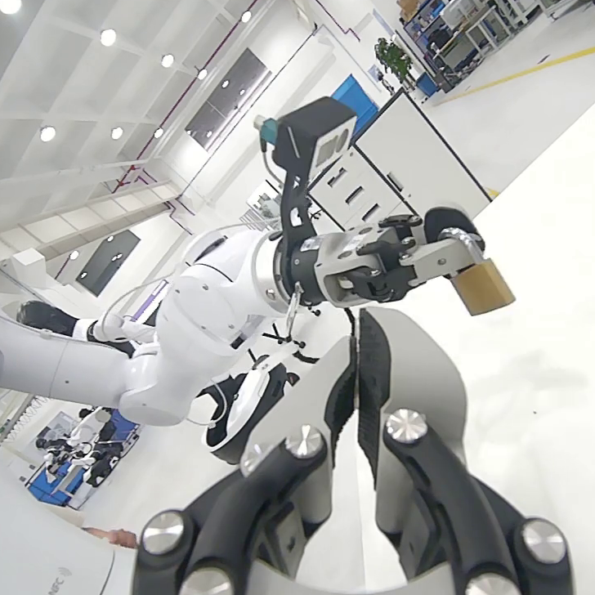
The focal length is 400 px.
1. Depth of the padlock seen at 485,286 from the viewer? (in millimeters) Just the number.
260
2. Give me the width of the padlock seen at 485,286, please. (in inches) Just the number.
1.1
